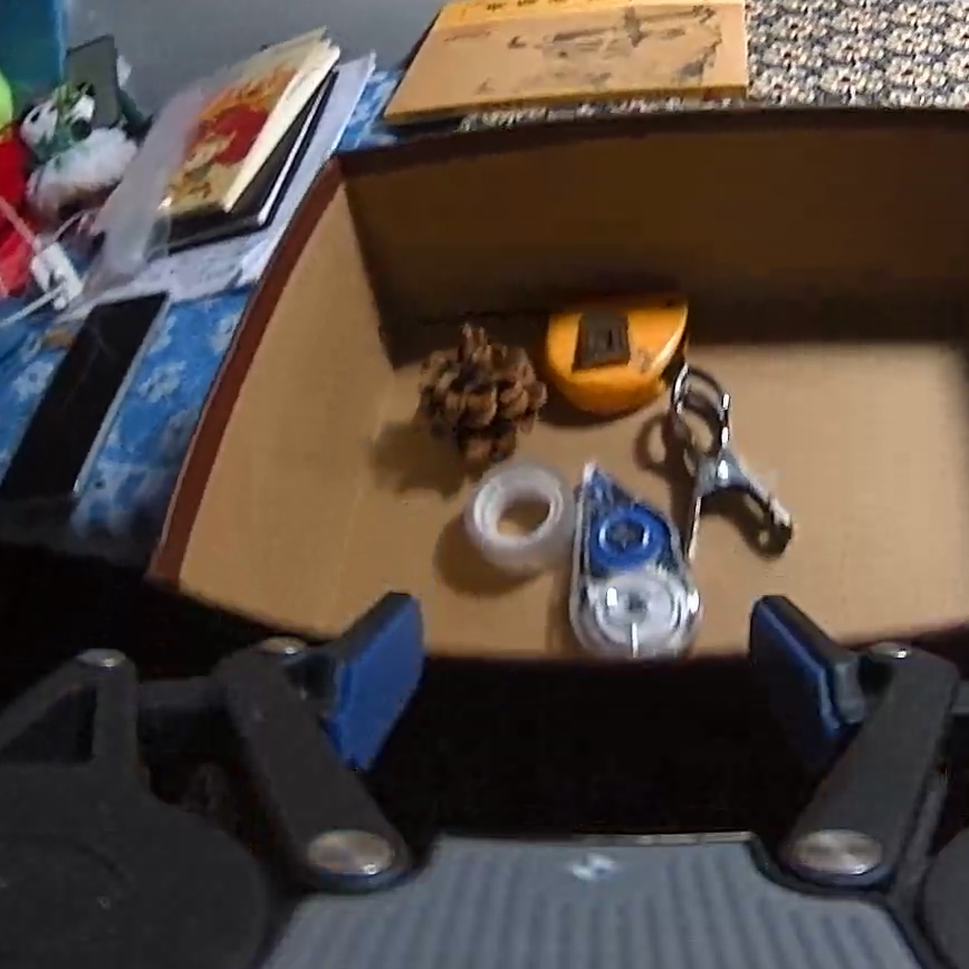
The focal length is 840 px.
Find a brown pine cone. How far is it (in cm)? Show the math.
Position in the image: (486, 395)
Opposite edges: (437, 438), (525, 350)
Apparent span = sqrt((525 - 437)^2 + (438 - 350)^2) = 124 px
Actual span ≈ 5.0 cm
Depth = focal length * actual span / apparent span = 840 * 5.0 / 124 = 33.9 cm
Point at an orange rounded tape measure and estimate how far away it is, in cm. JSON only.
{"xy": [614, 351], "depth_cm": 34.4}
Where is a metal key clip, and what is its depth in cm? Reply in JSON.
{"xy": [715, 462], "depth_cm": 31.6}
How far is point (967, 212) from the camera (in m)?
0.320
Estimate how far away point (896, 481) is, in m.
0.311
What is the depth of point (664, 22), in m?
0.558
